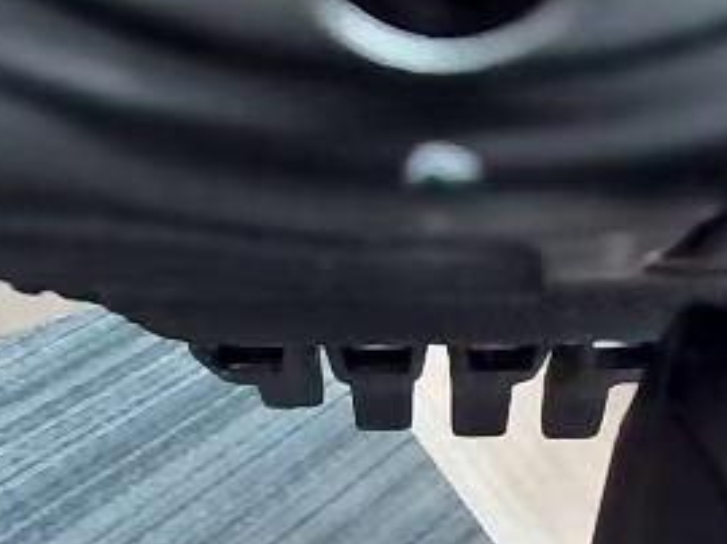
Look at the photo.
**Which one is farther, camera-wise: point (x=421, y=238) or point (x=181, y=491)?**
Point (x=181, y=491).

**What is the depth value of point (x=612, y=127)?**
~5.0cm.

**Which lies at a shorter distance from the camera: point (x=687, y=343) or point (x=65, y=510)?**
Point (x=687, y=343).

